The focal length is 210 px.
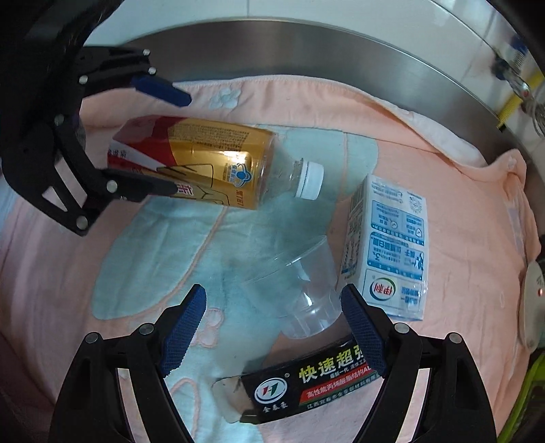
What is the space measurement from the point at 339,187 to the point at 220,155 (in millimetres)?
122

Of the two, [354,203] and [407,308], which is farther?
[354,203]

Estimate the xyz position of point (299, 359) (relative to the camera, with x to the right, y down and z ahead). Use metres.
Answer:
(0.019, 0.088, 0.124)

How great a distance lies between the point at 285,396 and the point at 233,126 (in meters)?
0.20

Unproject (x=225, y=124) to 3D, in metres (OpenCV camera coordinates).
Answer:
(-0.034, -0.079, 0.137)

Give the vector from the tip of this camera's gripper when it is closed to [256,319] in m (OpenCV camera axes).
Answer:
(-0.013, 0.030, 0.020)

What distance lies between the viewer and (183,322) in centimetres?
8.1

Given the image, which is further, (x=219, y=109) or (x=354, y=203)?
(x=219, y=109)

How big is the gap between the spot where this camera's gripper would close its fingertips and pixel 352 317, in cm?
5.4

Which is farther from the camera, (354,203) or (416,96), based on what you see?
(416,96)

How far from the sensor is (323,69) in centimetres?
20.8

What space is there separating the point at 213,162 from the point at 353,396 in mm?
211

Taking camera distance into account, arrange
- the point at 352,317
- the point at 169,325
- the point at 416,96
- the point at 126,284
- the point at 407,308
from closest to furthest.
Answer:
the point at 169,325
the point at 352,317
the point at 407,308
the point at 126,284
the point at 416,96

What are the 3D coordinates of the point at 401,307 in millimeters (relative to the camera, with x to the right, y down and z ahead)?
(88, 51, 116)

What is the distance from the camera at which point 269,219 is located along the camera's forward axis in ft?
0.59

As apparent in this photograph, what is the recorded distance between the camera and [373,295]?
11.7 cm

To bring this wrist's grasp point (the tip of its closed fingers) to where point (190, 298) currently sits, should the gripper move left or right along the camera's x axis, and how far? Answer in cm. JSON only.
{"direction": "left", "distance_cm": 4.2}

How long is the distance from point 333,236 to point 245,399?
0.15 metres

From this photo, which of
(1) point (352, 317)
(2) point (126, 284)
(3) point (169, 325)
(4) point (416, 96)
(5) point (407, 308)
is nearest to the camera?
(3) point (169, 325)

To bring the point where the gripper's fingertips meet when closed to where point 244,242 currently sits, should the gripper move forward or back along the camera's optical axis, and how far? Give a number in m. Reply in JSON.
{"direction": "forward", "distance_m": 0.042}

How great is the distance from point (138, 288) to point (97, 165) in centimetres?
18.8

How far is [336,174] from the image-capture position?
20.2 centimetres

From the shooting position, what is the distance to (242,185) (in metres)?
0.14

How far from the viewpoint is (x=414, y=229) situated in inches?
5.37

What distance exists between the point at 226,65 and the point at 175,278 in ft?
0.90

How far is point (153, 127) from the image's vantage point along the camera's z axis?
5.19 inches

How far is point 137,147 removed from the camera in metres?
0.13
